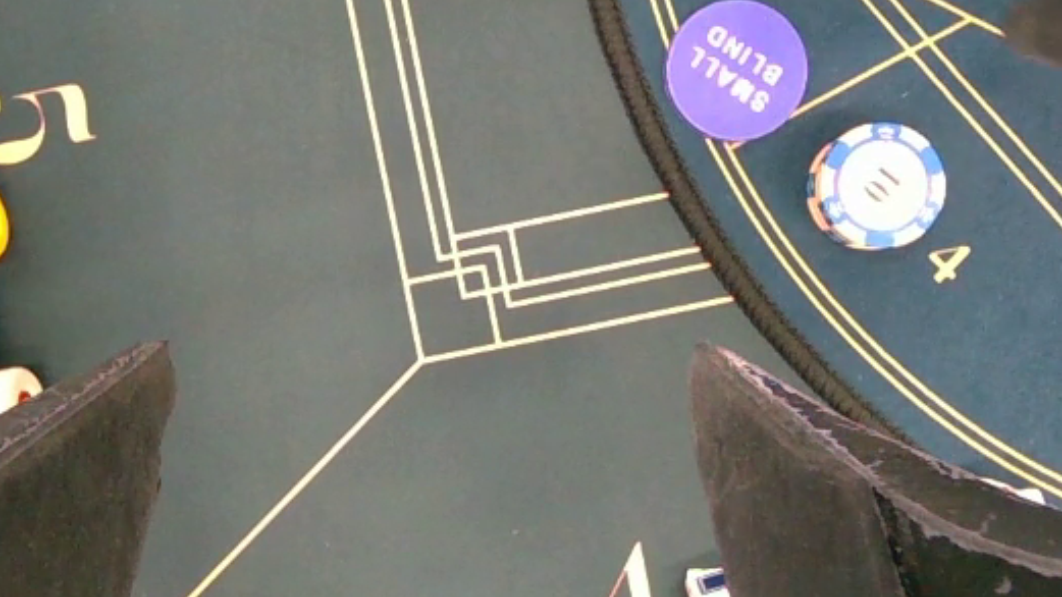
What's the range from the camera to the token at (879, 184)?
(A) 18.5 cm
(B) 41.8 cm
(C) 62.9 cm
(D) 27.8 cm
D
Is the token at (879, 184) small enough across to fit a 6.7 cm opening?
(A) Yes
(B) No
A
